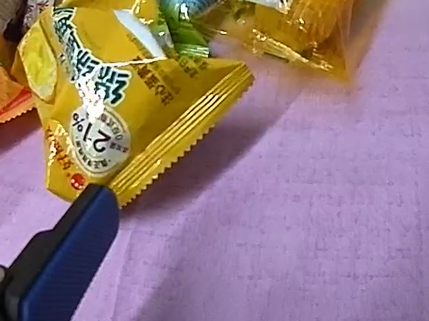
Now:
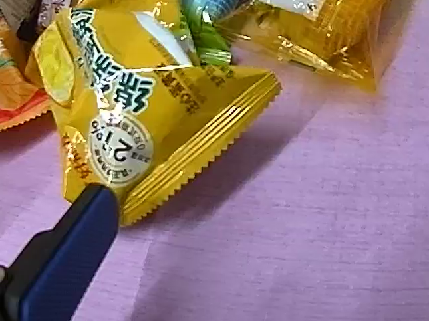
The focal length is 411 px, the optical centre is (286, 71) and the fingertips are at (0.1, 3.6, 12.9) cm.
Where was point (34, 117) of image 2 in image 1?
[20, 114]
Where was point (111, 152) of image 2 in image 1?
[90, 144]
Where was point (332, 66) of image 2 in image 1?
[306, 58]
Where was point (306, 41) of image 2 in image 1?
[279, 34]
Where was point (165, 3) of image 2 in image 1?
[144, 1]
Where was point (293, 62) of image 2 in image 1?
[267, 55]
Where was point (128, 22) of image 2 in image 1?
[107, 18]
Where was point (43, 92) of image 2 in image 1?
[28, 90]
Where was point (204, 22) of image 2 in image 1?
[182, 19]
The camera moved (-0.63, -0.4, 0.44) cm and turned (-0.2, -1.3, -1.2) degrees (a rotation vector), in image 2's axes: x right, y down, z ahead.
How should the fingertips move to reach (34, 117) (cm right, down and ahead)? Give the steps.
Same point in image 1: (20, 114)
Lens distortion: too large to triangulate
Depth by eye ≈ 15.7 cm
Right of the camera ≈ -11.2 cm
Down from the camera ≈ 2.0 cm
Offset = (right, down, depth) - fingertips = (-11.2, 2.0, 15.7) - (0.1, 3.6, 12.9) = (-11.3, -1.6, 2.8) cm
Would closing now pinch that exact spot? no
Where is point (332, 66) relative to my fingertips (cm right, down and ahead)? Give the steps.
Same point in image 1: (306, 58)
Lens distortion: too large to triangulate
Depth by eye ≈ 15.7 cm
Right of the camera = (x - centre x) · depth / focal length = (332 - 286) · 15.7 / 411 = 1.8 cm
Down from the camera = (y - centre y) · depth / focal length = (66 - 71) · 15.7 / 411 = -0.2 cm
Offset = (right, down, depth) - fingertips = (1.8, -0.2, 15.7) - (0.1, 3.6, 12.9) = (1.7, -3.8, 2.8) cm
Would closing now pinch that exact spot? no
